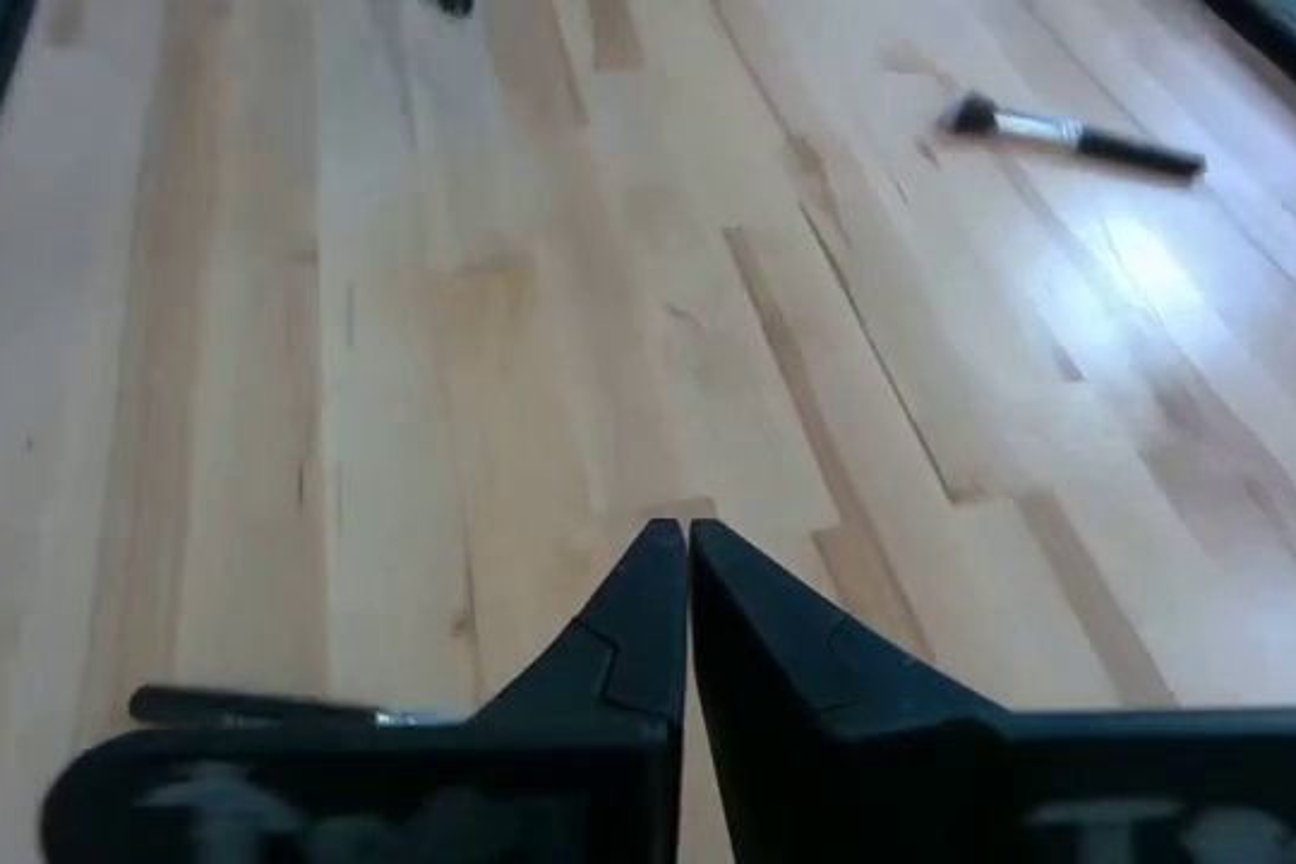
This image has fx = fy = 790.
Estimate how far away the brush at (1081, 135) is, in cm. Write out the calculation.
Actual size ≈ 13.6 cm
Edge pixels: (948, 109), (1202, 160)
Size in the image = √((1202 - 948)² + (160 - 109)²) = 259 px
Depth = focal length × actual size / size in the image = 790 × 13.6 / 259 = 41.5 cm
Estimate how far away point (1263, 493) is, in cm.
30.6
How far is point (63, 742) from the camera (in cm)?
21.8
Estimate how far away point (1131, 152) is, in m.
0.42
